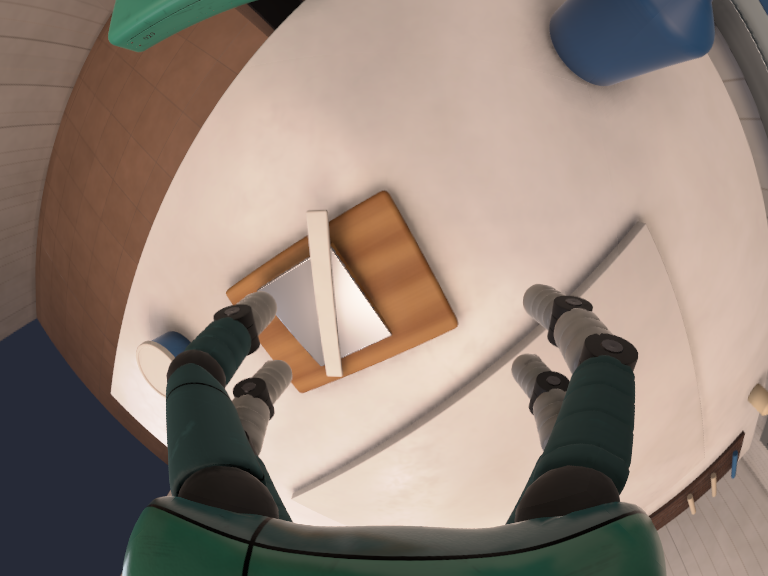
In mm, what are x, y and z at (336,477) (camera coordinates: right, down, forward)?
(-82, 326, 441)

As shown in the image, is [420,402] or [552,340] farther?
[420,402]

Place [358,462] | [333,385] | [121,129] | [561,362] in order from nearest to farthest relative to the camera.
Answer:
[561,362], [333,385], [358,462], [121,129]

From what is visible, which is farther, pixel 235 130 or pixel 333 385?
pixel 333 385

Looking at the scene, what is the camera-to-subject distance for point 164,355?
0.328 metres

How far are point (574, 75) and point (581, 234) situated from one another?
7.45 inches

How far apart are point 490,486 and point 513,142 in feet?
1.756

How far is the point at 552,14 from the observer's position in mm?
202

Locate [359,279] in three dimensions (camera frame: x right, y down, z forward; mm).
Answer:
(-26, -9, 312)

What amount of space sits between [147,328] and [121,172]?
152.3cm

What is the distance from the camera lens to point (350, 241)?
299mm

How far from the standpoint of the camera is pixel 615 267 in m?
0.282

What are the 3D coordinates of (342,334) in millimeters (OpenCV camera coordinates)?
(-46, 51, 327)

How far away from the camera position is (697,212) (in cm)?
25.8

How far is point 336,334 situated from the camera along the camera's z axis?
0.320 m

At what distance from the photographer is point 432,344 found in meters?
0.357

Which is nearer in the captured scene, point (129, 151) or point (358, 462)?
point (358, 462)

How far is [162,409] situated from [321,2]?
729mm

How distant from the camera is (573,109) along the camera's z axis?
0.245 metres

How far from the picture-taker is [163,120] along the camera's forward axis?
3.459 ft

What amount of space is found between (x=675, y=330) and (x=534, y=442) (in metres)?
0.289

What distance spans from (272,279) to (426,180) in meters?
0.189

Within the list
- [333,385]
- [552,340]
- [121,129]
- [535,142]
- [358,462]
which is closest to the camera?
[552,340]
